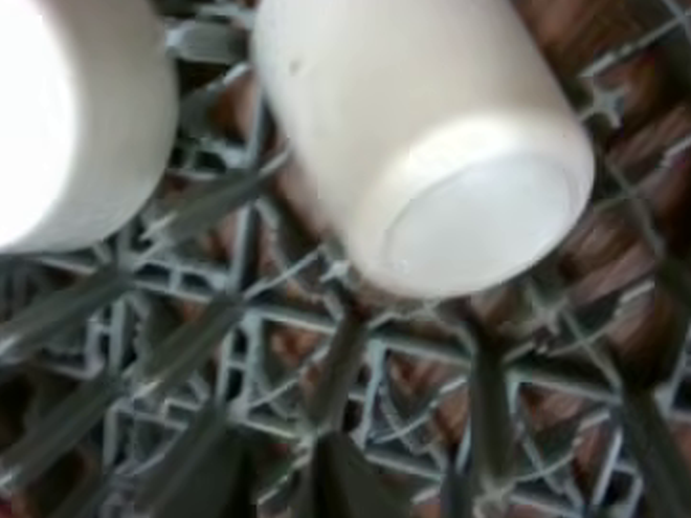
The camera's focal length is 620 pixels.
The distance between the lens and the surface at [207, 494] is 0.071 meters.
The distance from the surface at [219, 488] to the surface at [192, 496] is 0.005 meters.
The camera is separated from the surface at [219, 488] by 0.074 meters.
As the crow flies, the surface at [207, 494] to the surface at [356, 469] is 0.019 meters.
